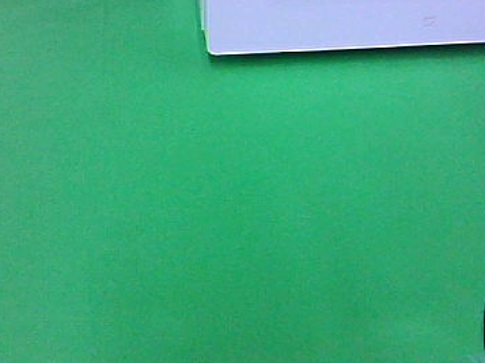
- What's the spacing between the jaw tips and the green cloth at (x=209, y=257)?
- My estimate: 0.320 metres.
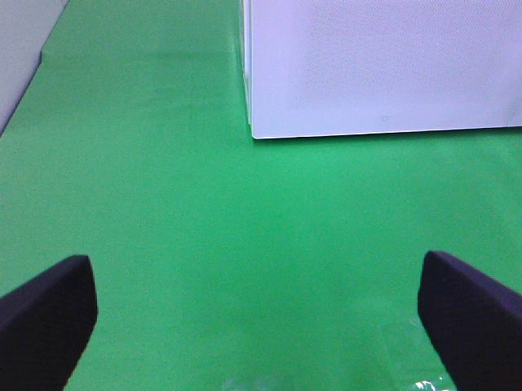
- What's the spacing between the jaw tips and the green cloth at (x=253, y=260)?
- My estimate: 0.320 metres.
